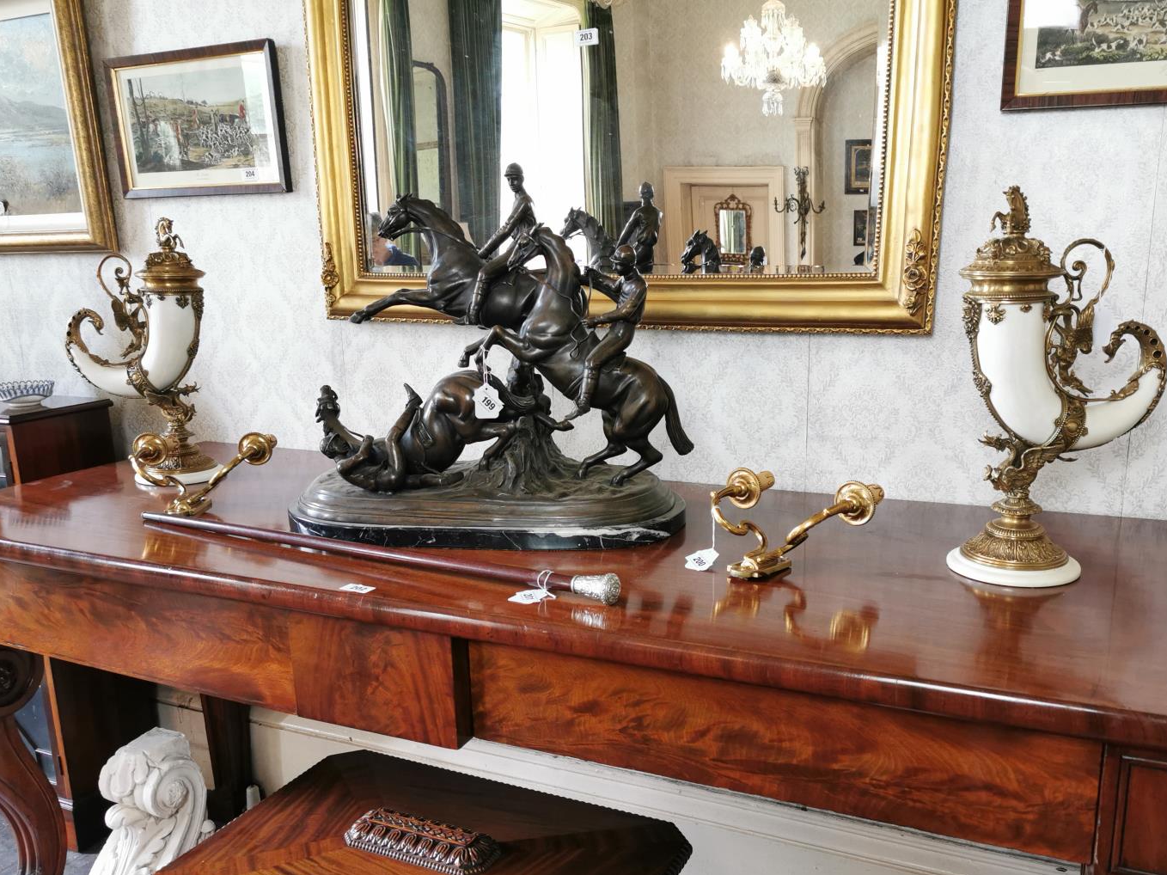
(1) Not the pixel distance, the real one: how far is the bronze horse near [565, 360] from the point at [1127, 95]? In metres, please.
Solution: 0.99 m.
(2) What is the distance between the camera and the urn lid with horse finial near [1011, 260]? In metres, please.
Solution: 1.88 m.
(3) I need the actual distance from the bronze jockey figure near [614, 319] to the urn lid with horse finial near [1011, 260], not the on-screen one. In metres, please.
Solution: 0.62 m.
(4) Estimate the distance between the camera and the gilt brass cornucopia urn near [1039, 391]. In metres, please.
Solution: 1.93 m.
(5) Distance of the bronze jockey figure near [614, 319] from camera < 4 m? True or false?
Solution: True.
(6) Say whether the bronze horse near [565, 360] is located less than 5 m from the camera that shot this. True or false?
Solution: True.
